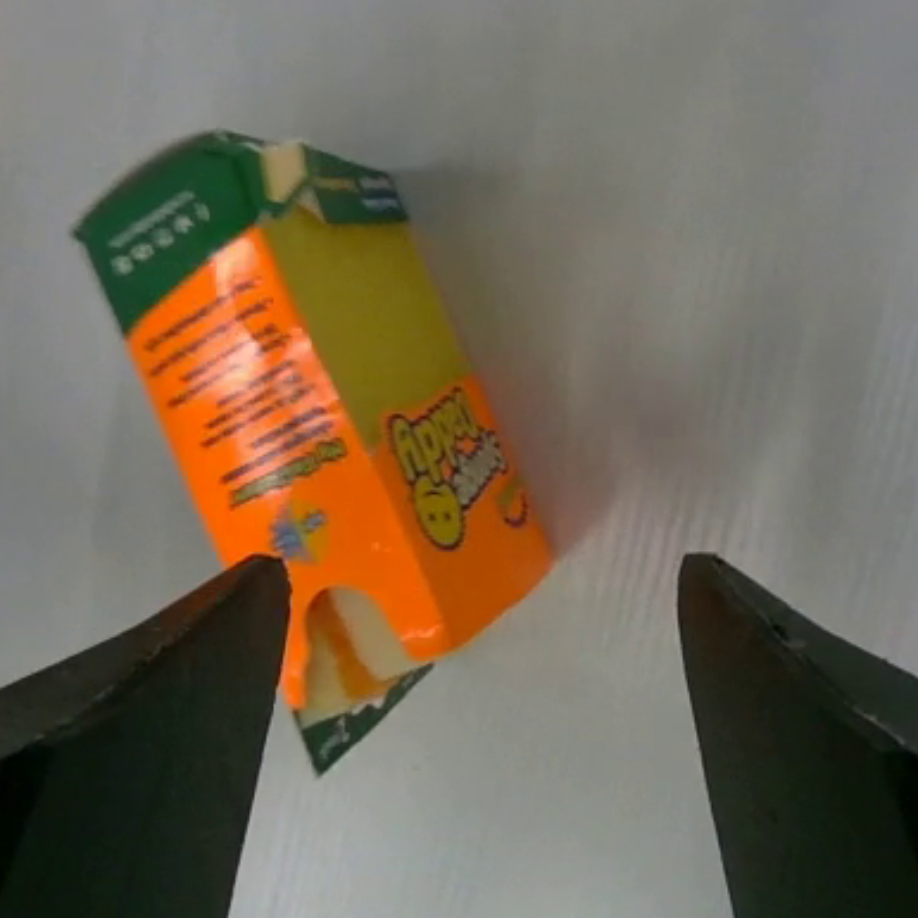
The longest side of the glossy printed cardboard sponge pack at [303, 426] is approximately 4.5 inches.
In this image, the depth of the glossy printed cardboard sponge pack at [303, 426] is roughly 7.4 inches.
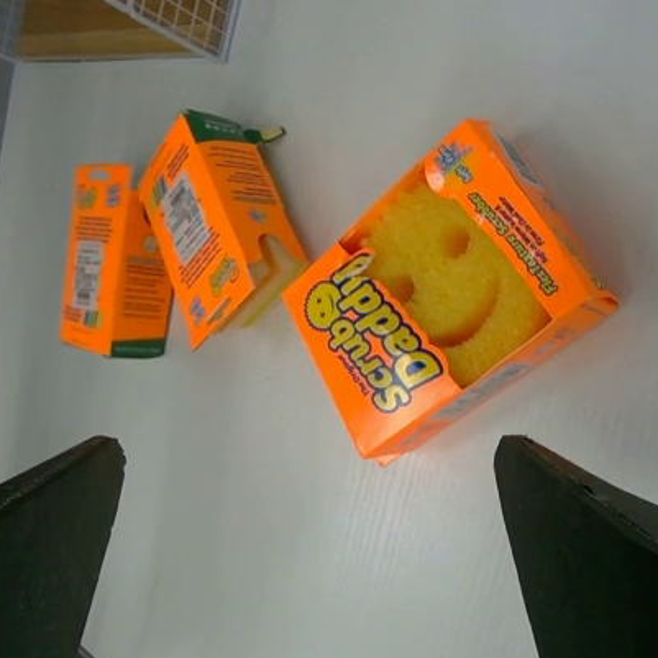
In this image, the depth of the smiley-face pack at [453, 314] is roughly 11.5 inches.
